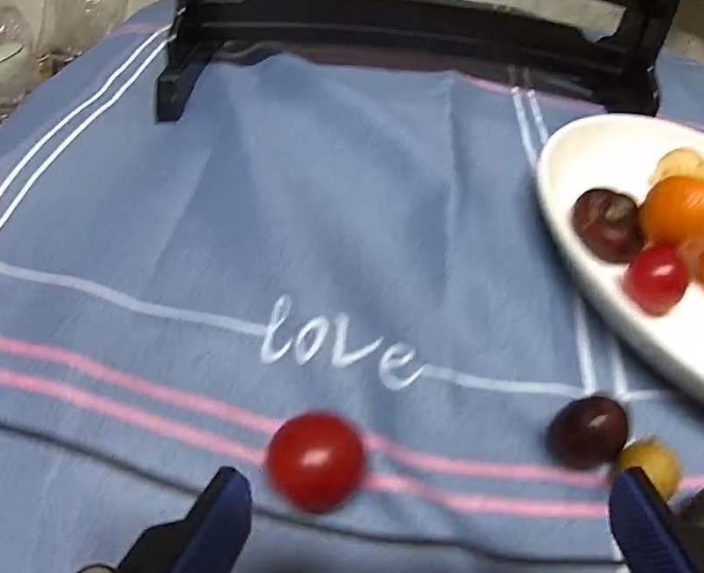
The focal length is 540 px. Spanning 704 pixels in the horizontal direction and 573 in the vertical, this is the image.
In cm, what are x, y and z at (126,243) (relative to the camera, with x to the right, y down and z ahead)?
(-10.7, -2.1, 24.2)

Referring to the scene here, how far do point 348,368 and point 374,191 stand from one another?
0.354ft

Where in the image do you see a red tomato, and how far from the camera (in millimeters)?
[316, 462], 154 millimeters

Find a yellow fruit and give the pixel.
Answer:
(651, 465)

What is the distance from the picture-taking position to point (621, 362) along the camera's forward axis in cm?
20.8

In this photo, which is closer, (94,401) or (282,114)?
(94,401)

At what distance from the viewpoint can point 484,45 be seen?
36.8 centimetres

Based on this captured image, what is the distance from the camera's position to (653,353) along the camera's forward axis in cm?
18.9

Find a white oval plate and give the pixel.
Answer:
(685, 349)

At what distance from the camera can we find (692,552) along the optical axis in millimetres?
70

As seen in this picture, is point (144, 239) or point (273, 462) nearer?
point (273, 462)

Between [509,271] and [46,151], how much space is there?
10.70 inches

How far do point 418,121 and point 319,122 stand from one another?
0.061 meters

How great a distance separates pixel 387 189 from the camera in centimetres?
27.4

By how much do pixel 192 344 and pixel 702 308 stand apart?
9.57 inches

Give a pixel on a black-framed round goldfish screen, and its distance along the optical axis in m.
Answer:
[429, 32], 0.365 m

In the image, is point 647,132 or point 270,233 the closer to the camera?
point 270,233

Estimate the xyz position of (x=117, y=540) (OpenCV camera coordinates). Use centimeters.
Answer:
(-7.7, 7.8, 14.7)

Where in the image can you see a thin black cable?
(77, 447)

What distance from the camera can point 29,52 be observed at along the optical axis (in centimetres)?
93.9

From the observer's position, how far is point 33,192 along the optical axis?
0.258m

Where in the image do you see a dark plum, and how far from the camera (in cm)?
(589,431), 16.9 cm

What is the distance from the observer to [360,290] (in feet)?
0.746
